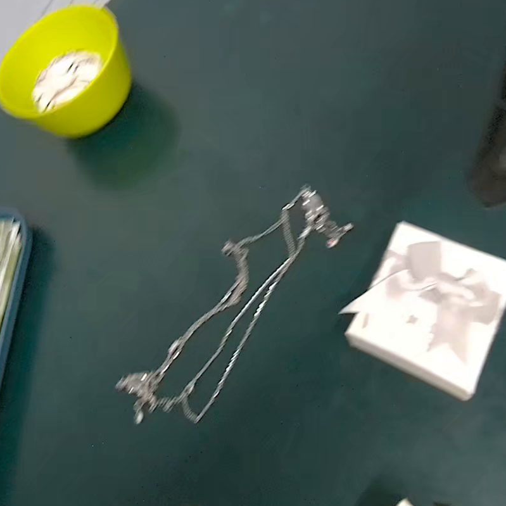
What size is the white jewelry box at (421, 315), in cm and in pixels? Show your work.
True span ~ 7.7 cm
Opposite edges: (401, 369), (451, 240)
Span in pixels = sqrt((451 - 401)**2 + (369 - 240)**2) = 138 px
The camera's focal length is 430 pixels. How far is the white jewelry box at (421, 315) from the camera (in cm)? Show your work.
Depth = focal length * true span / span in pixels = 430 * 7.7 / 138 = 24.0 cm
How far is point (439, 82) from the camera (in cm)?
32.8
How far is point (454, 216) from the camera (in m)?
0.29
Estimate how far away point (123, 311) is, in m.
0.32
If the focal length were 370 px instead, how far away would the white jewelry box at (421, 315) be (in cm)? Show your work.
Depth = focal length * true span / span in pixels = 370 * 7.7 / 138 = 20.6 cm
